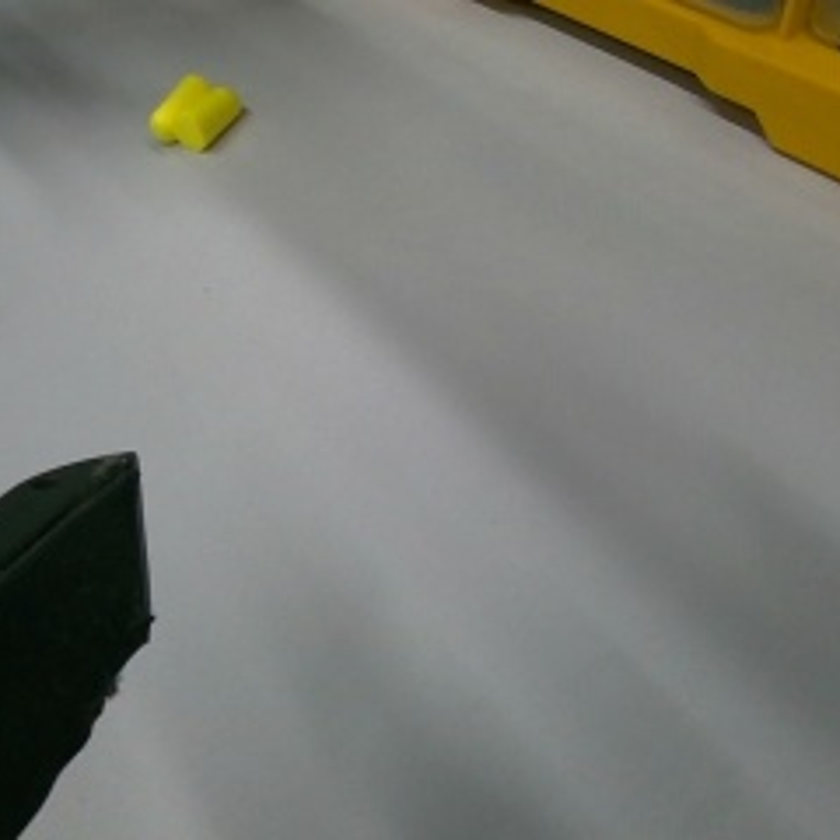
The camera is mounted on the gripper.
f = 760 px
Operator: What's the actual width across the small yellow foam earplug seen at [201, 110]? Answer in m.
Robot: About 0.023 m.
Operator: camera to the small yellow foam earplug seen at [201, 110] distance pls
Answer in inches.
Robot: Roughly 9.6 in from the viewpoint.
